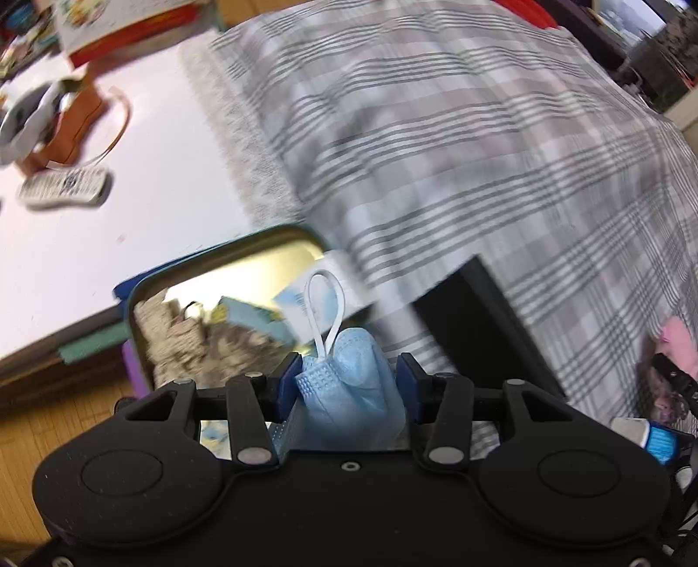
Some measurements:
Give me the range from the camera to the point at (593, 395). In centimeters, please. 24.7
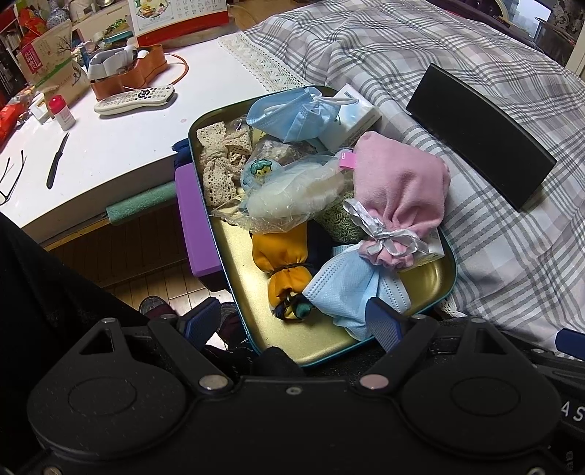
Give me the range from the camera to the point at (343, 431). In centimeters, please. 4.5
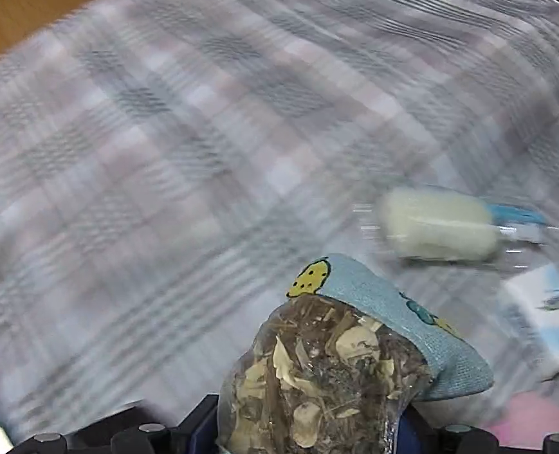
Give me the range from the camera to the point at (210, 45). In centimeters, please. 43.9
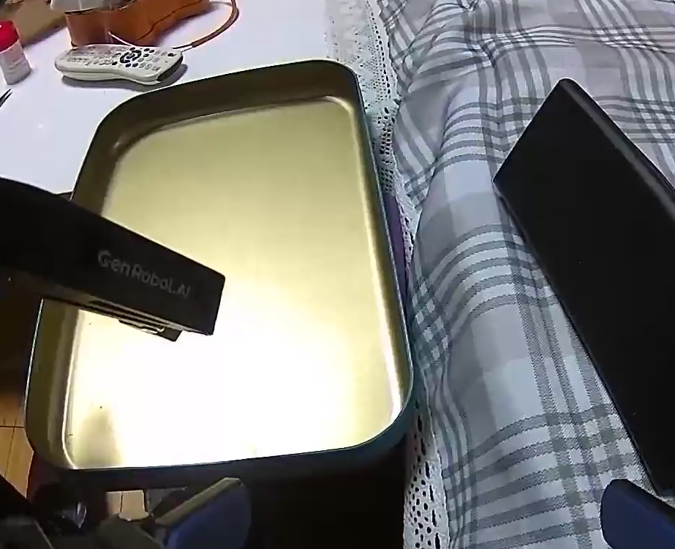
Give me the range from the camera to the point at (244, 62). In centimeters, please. 50.7
